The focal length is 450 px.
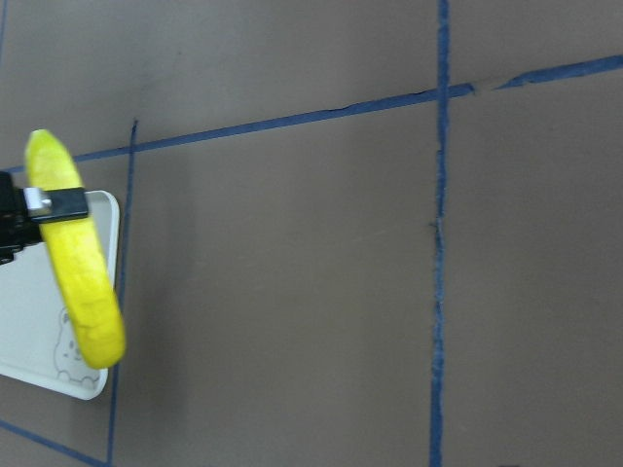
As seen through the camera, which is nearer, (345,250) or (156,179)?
(345,250)

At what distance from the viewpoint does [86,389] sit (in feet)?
1.915

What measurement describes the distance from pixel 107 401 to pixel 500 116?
0.548 meters

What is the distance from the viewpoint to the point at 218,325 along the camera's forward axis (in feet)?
1.578

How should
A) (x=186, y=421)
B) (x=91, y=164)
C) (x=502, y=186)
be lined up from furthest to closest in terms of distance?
(x=91, y=164) → (x=186, y=421) → (x=502, y=186)

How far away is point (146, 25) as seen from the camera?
590 mm

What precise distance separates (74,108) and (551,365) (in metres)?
0.683

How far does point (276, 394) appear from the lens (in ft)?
1.424

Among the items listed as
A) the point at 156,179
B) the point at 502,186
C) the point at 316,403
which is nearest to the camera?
the point at 502,186

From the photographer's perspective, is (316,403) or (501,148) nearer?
(501,148)

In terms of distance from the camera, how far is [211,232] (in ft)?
1.631

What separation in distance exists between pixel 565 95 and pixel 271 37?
0.293 meters

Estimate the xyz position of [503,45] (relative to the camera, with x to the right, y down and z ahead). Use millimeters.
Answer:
(150, -146, 352)

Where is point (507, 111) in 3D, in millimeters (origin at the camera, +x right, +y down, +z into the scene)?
(150, -93, 346)

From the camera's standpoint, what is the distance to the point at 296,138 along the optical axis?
17.62 inches

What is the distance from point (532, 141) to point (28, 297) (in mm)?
706

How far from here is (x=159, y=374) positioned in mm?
521

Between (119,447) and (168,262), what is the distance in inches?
9.30

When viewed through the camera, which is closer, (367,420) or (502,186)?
(502,186)

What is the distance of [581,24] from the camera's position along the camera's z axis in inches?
12.78

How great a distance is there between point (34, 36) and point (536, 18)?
0.771 metres

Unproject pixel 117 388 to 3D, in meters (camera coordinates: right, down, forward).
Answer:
(-0.242, 0.194, 0.556)

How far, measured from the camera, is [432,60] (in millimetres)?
381
